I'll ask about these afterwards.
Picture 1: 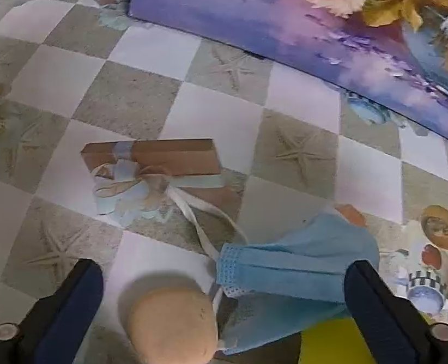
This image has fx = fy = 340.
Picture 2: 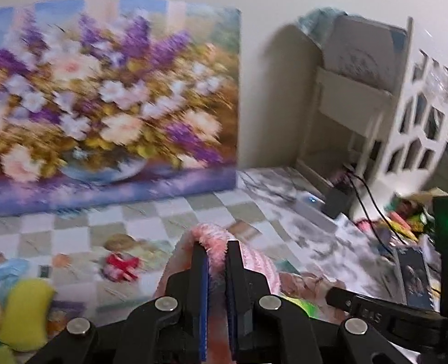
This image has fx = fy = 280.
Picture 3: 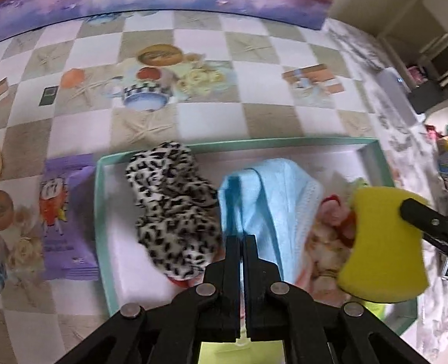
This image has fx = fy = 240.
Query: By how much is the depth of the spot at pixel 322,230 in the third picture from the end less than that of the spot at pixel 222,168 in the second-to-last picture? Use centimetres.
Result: 42.1 centimetres
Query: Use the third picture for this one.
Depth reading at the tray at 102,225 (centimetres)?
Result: roughly 15.5 centimetres
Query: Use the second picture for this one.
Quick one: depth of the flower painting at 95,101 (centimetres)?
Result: roughly 44.6 centimetres
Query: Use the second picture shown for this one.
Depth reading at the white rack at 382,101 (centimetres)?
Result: roughly 51.7 centimetres
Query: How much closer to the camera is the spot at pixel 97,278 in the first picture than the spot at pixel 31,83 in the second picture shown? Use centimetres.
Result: 27.7 centimetres
